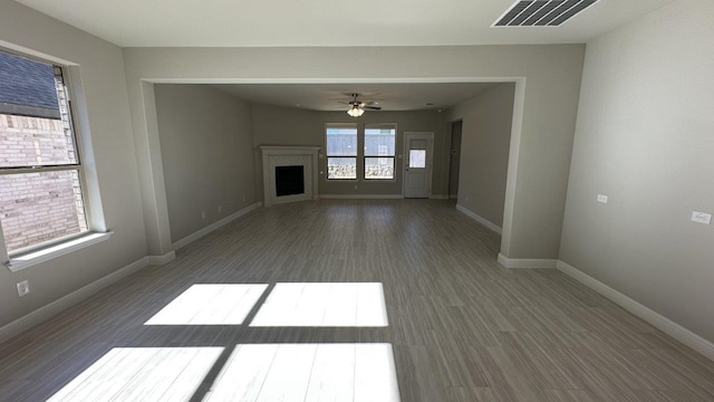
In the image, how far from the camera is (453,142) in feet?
29.2

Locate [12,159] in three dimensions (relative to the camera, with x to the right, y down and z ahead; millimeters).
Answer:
(-2872, -349, 2436)

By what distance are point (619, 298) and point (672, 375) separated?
1.05 meters

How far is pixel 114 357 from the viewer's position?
2143 mm

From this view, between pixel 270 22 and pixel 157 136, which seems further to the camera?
pixel 157 136

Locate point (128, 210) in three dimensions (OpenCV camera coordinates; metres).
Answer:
(-2.76, 0.11, 3.53)

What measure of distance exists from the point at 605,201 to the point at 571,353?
5.74 feet

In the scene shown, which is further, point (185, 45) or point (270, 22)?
point (185, 45)

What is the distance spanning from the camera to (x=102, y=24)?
110 inches

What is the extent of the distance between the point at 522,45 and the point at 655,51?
3.88ft

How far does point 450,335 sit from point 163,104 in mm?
4607

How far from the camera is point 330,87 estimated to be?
534 centimetres

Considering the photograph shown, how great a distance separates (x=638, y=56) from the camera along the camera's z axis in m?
2.69

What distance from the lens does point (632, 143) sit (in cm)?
276

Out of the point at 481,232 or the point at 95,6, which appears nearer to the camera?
the point at 95,6

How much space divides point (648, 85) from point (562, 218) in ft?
5.40

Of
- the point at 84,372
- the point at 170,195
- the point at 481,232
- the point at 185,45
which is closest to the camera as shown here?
the point at 84,372

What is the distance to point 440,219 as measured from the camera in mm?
6539

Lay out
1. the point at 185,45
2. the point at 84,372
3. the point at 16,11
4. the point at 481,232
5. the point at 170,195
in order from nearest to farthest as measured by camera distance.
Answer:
the point at 84,372 < the point at 16,11 < the point at 185,45 < the point at 170,195 < the point at 481,232

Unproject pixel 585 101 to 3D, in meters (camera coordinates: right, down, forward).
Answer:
(2.61, -1.14, 3.33)

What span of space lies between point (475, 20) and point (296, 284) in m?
3.23

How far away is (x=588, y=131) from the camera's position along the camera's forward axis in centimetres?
329

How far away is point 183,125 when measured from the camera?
4566 mm
